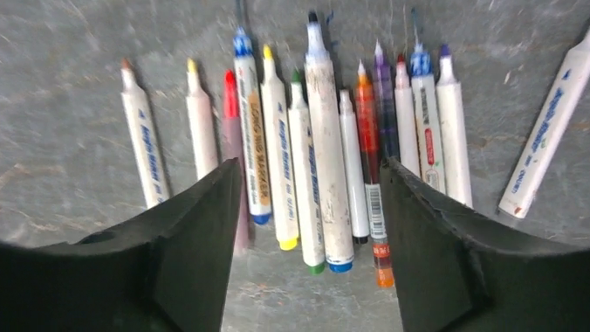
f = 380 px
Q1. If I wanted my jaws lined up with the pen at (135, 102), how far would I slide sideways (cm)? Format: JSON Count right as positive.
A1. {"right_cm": -10.1}

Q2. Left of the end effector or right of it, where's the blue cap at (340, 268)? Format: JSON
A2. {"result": "right"}

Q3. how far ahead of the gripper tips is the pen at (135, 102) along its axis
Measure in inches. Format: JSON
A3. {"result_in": 2.5}

